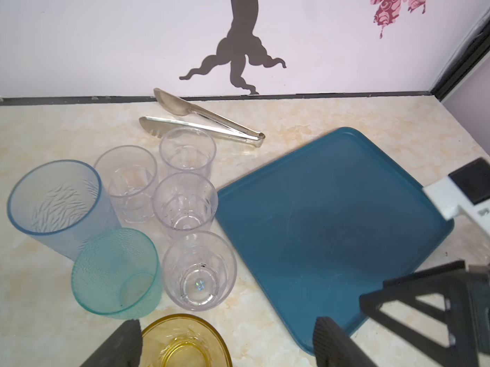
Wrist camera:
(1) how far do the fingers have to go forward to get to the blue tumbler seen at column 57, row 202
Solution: Close to 186 mm.
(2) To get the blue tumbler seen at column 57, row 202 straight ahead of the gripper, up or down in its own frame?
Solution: Move down.
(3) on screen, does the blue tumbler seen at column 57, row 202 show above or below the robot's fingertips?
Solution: In the photo, the blue tumbler seen at column 57, row 202 is above the robot's fingertips.
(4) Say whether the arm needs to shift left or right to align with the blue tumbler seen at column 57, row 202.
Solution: My answer: left.
